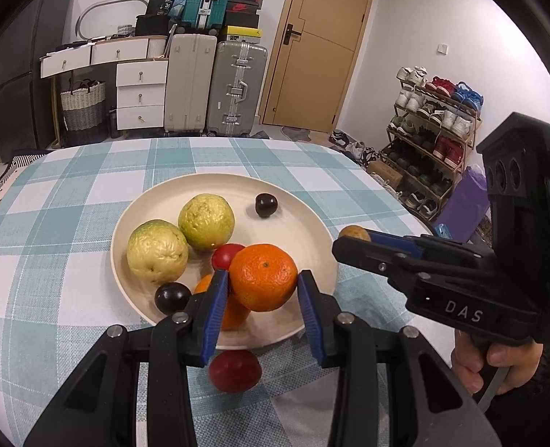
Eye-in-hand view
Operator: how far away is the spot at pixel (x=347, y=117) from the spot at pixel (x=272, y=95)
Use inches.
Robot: Straight line: 39.0 inches.
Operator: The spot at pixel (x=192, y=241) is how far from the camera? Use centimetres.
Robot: Its depth is about 18.7 centimetres.
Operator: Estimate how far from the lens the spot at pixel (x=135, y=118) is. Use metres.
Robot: Somewhere near 1.276 metres.
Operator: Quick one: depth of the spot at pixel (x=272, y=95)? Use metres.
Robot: 2.023 metres or so.
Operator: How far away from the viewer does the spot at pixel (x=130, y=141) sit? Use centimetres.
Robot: The camera is 36.1 centimetres from the spot at pixel (x=130, y=141).
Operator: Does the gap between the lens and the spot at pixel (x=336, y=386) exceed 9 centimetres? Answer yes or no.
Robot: yes
